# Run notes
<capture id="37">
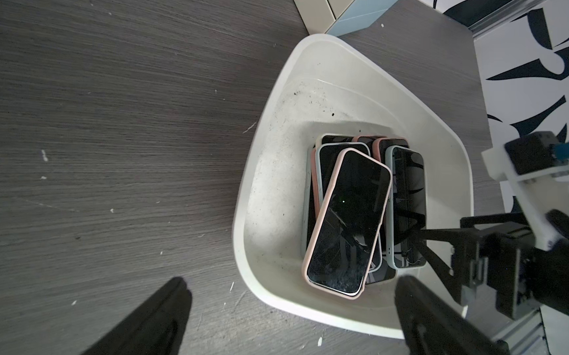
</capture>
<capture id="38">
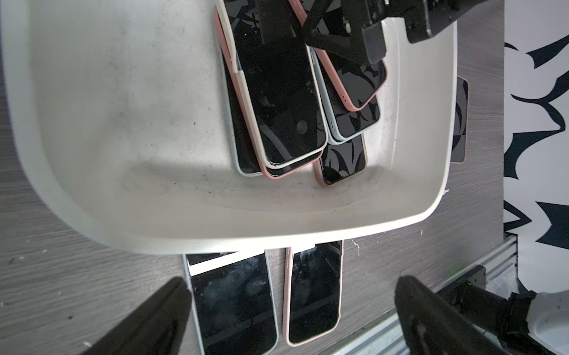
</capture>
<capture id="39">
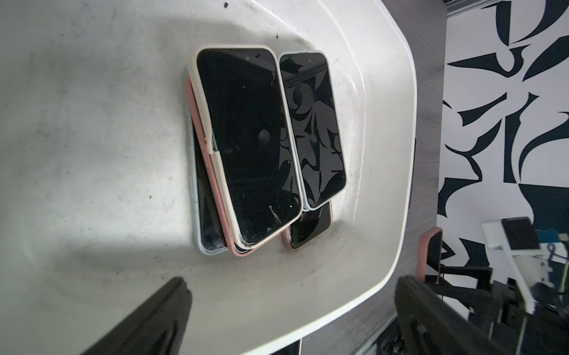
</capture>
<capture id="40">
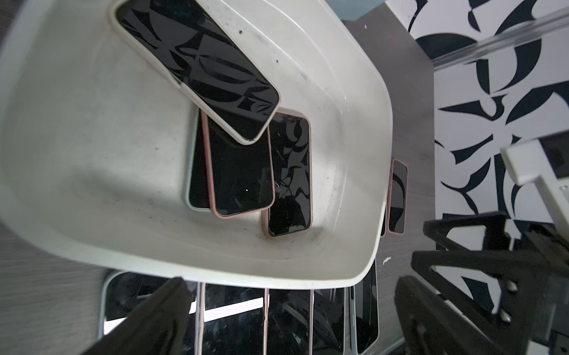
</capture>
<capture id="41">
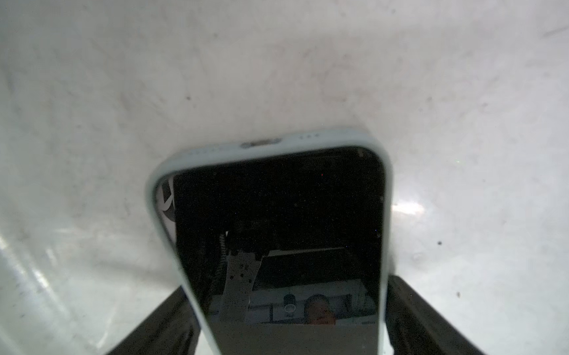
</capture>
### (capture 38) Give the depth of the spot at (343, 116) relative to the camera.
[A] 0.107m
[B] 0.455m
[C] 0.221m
[C] 0.221m

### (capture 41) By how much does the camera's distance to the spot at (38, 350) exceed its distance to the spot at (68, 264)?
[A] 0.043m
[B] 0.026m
[B] 0.026m

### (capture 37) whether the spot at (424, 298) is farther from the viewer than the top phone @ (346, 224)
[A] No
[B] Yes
[A] No

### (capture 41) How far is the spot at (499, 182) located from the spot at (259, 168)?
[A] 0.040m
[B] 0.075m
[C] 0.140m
[B] 0.075m

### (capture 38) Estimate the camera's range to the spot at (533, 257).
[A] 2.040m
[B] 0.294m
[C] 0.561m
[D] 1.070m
[C] 0.561m

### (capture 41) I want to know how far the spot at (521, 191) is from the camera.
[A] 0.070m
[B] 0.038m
[A] 0.070m

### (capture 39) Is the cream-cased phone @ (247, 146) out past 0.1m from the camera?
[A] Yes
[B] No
[A] Yes

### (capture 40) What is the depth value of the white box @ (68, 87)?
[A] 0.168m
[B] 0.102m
[A] 0.168m

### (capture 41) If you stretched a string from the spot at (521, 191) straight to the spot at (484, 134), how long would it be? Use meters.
0.026m

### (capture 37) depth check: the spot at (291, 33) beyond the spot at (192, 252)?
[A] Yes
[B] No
[A] Yes

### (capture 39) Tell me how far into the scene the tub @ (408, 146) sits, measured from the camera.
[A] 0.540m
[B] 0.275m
[B] 0.275m

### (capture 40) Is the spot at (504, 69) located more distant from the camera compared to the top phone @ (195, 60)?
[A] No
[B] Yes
[B] Yes

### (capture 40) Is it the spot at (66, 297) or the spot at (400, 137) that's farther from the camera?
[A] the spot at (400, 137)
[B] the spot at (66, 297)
[A] the spot at (400, 137)

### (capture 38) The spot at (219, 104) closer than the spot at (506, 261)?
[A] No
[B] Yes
[B] Yes

